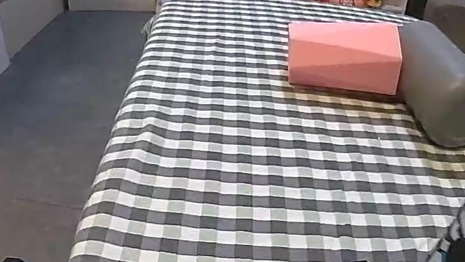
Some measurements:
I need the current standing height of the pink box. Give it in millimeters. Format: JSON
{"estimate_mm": 60}
